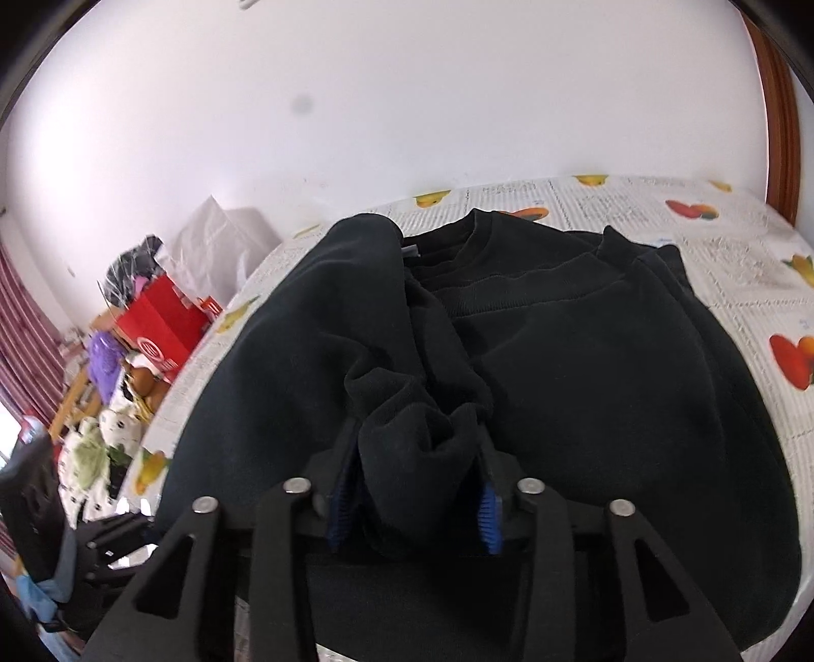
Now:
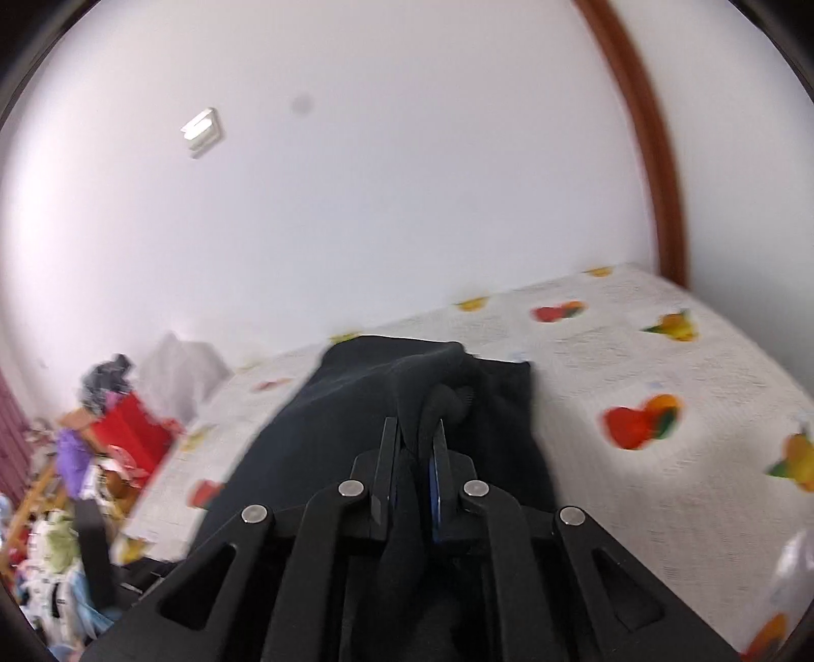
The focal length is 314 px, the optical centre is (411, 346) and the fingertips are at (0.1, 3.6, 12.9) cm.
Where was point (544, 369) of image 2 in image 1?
[700, 267]
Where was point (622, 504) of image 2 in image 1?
[798, 449]
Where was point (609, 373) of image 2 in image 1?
[764, 293]
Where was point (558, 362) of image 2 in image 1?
[712, 263]
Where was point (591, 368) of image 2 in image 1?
[747, 282]
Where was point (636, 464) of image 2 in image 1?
[805, 407]
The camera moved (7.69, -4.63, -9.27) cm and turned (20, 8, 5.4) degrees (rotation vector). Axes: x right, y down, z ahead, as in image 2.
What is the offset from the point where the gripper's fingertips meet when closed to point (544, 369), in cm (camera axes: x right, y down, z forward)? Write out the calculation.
Same point in image 1: (700, 267)
Lens distortion: too large to triangulate
Estimated depth ≈ 32.2 cm
Right of the camera ≈ 14.6 cm
Down from the camera ≈ 2.5 cm
Offset = (right, down, depth) - fingertips = (14.6, 2.5, 32.2) - (0.1, 3.6, 12.9) = (14.5, -1.1, 19.3) cm
If I closed now, would that point be between the fingertips? no
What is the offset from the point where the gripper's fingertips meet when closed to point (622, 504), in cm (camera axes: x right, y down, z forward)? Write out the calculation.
Same point in image 1: (798, 449)
Lens distortion: too large to triangulate
Estimated depth ≈ 16.1 cm
Right of the camera ≈ 14.7 cm
Down from the camera ≈ 11.0 cm
Offset = (right, down, depth) - fingertips = (14.7, 11.0, 16.1) - (0.1, 3.6, 12.9) = (14.6, 7.4, 3.2) cm
If I closed now, would that point be between the fingertips? no
